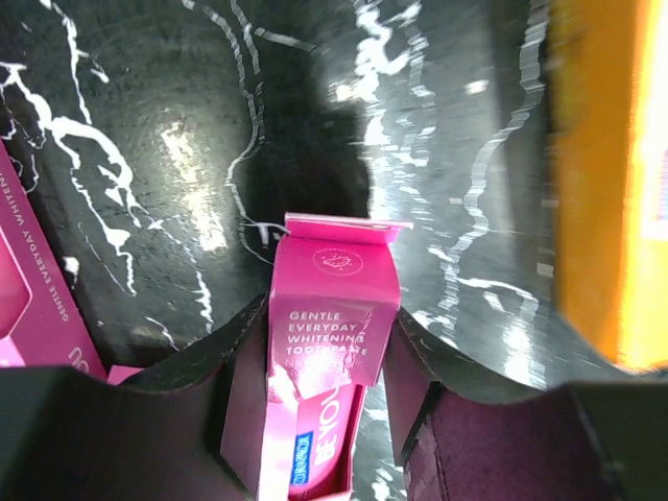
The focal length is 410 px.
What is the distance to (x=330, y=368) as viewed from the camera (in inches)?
4.93

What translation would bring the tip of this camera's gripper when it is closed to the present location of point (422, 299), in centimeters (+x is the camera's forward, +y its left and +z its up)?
(2.1, -3.8, 0.1)

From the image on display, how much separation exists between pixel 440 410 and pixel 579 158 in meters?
0.11

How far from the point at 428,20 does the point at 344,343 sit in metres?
0.10

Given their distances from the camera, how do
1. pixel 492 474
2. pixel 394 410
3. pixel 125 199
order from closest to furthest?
pixel 492 474 → pixel 394 410 → pixel 125 199

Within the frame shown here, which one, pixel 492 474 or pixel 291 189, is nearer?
pixel 492 474

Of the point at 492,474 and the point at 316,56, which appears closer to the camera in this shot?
the point at 492,474

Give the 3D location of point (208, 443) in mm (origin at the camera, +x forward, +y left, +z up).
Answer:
(65, 20, -30)

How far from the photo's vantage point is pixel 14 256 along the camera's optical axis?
126 millimetres

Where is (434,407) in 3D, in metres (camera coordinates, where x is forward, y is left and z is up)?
(0.072, -0.018, -0.027)

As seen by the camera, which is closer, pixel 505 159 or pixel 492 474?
pixel 492 474

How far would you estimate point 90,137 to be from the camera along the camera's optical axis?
0.13 meters

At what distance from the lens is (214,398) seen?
0.222ft

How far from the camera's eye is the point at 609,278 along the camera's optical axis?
137 millimetres

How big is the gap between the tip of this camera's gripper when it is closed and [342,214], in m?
0.03

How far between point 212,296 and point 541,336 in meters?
0.15

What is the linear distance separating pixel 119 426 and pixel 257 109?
0.11 m

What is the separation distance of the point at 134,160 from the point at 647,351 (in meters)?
0.19

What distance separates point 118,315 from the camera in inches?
6.23

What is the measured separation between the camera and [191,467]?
0.204 feet

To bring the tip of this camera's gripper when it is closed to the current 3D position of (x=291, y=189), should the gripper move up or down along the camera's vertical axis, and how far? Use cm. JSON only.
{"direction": "up", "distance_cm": 4.2}

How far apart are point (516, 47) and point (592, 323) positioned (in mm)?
106

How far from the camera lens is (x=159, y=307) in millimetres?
158

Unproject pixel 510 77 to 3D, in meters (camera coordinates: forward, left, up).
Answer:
(0.134, -0.058, 0.059)

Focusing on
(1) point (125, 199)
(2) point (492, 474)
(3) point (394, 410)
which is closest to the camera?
(2) point (492, 474)

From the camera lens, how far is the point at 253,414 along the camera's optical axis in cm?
10.1

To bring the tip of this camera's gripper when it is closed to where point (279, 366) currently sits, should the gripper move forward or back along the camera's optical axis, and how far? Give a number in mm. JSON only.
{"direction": "back", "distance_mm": 27}
